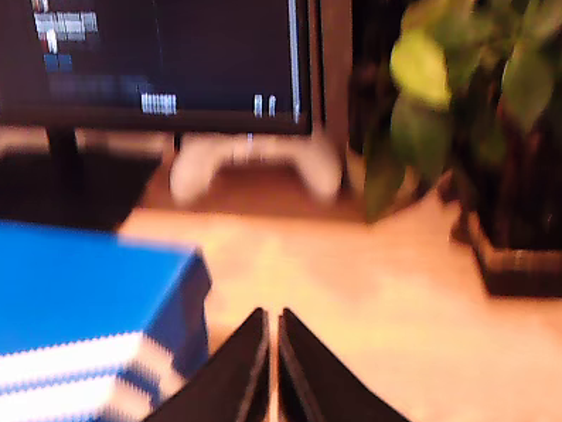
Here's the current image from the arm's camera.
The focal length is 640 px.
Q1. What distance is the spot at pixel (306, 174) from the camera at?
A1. 58.8 centimetres

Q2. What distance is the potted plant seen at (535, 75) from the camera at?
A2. 36.0 centimetres

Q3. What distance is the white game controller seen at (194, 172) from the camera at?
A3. 59.1 centimetres

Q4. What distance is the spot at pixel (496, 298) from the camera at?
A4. 46.9 centimetres

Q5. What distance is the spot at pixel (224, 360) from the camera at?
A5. 10.5 centimetres

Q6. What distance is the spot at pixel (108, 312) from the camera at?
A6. 31.9 centimetres

